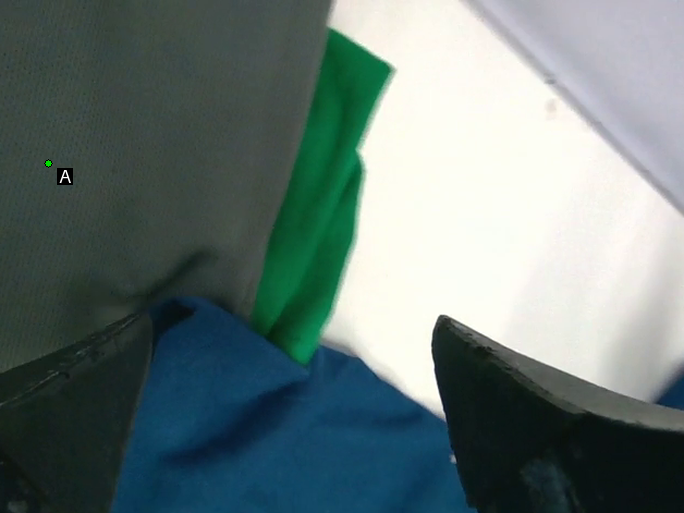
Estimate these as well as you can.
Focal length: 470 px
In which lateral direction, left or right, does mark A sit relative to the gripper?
left
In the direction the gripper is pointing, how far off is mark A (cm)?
2.3
